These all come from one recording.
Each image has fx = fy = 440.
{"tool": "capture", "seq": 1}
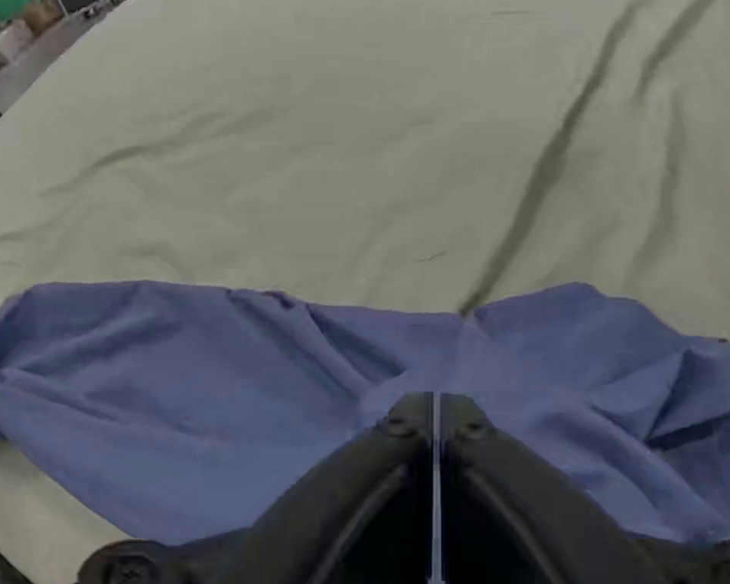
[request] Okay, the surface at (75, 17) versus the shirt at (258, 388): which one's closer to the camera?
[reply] The closer one is the shirt at (258, 388).
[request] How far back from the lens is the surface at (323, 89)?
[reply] Around 0.427 m.
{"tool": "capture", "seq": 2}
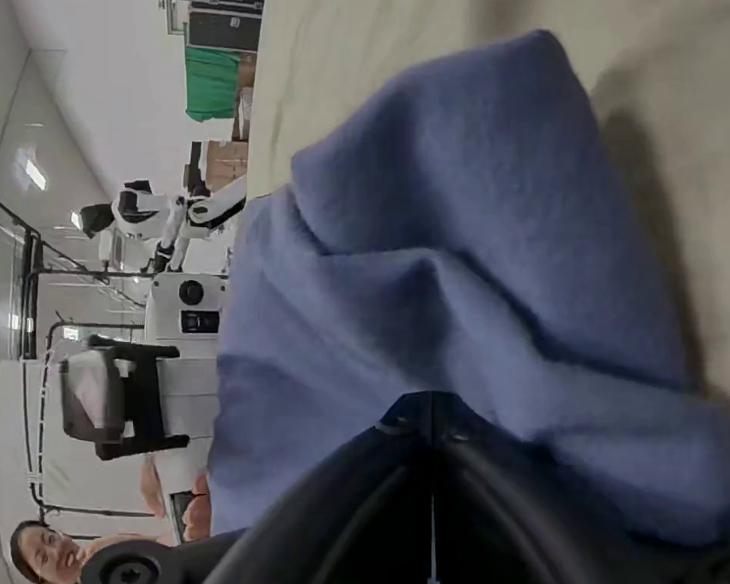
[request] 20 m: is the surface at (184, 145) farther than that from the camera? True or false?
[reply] False
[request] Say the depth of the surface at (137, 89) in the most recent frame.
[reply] Its depth is about 8.457 m.
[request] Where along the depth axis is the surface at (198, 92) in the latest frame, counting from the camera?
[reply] Approximately 8.466 m.
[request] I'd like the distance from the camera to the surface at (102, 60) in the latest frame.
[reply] Approximately 7.258 m.
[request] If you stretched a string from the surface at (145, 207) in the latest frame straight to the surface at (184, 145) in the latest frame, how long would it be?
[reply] Just about 9.507 m.
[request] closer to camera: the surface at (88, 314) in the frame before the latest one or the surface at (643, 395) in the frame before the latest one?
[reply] That's the surface at (643, 395) in the frame before the latest one.
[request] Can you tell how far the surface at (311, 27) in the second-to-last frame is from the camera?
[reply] Looks like 0.534 m.
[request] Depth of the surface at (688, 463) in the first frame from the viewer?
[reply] The depth is 0.153 m.
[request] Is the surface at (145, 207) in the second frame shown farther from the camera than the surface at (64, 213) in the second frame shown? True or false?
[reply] False
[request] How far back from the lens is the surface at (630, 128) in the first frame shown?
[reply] 0.286 m from the camera.
